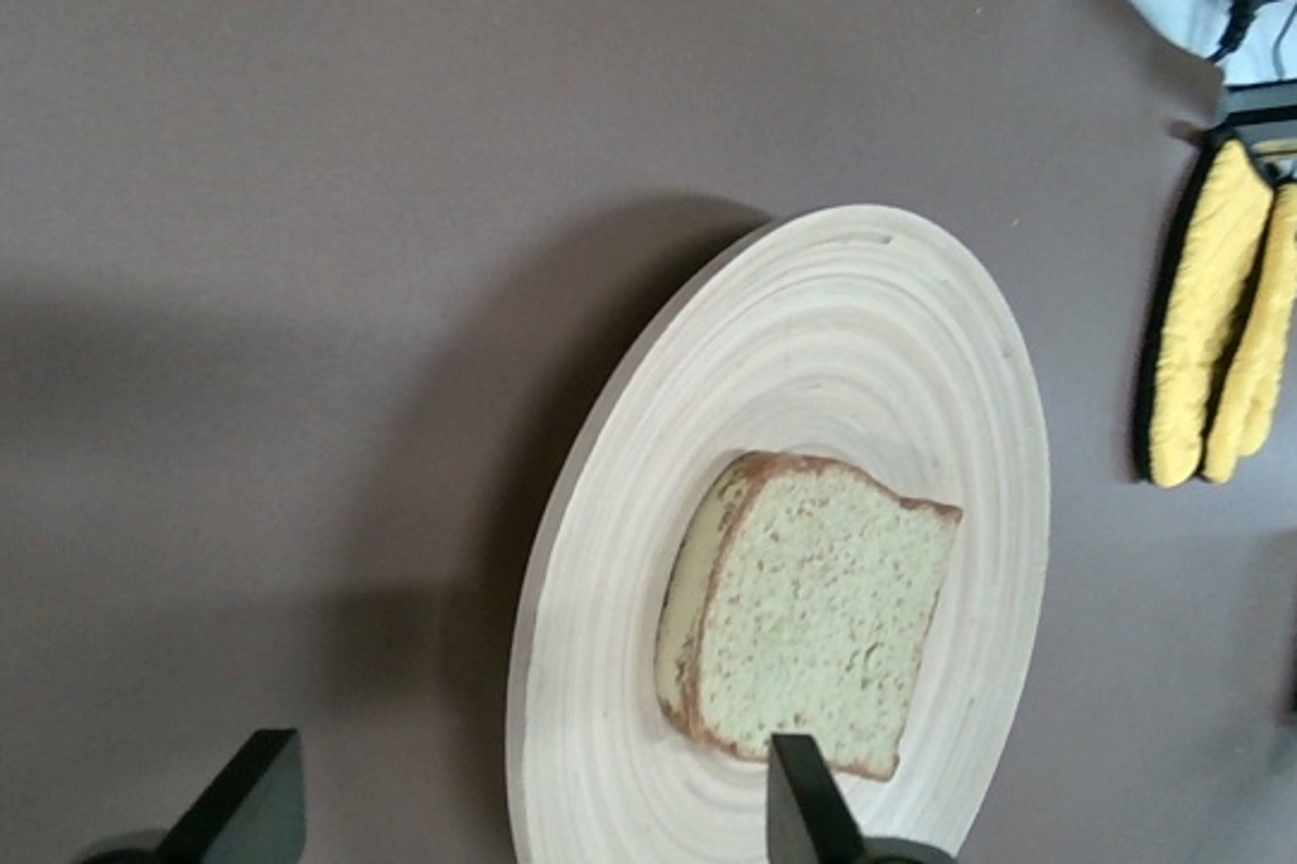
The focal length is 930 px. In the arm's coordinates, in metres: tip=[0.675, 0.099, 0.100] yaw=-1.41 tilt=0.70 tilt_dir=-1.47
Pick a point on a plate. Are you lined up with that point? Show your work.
Plate: at (853, 336)
Where the gripper would land if it went straight down: (298, 652)
Error right in the image: about 0.206 m
Error up in the image: about 0.078 m
Image right, in the arm's axes = (cos(yaw), sin(yaw)) = (cos(-1.41), sin(-1.41)) = (0.160, -0.987)
Image up, in the arm's axes = (-sin(yaw), cos(yaw)) = (0.987, 0.160)
Move = error right * image right + error up * image up = 0.206 * (0.160, -0.987) + 0.078 * (0.987, 0.160) = (0.110, -0.191) m
New position = tip + move = (0.675, 0.099) + (0.110, -0.191) = (0.785, -0.092) m
Distance to move = sqrt(0.110^2 + (-0.191)^2) = 0.220 m
Lined up (within 0.02 m)? 0.220 >= 0.02, so no
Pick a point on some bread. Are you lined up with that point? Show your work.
Bread: at (810, 570)
Where the gripper would land if it went straight down: (298, 652)
Error right in the image: about 0.175 m
Error up in the image: about -0.005 m (measured in the arm's xy plane; from this camera angle, the point appears above the landing spot)
Image right, in the arm's axes = (cos(yaw), sin(yaw)) = (cos(-1.41), sin(-1.41)) = (0.160, -0.987)
Image up, in the arm's axes = (-sin(yaw), cos(yaw)) = (0.987, 0.160)
Move = error right * image right + error up * image up = 0.175 * (0.160, -0.987) + (-0.005) * (0.987, 0.160) = (0.023, -0.174) m
New position = tip + move = (0.675, 0.099) + (0.023, -0.174) = (0.698, -0.075) m
Distance to move = sqrt(0.023^2 + (-0.174)^2) = 0.176 m
Lined up (within 0.02 m)? 0.176 >= 0.02, so no
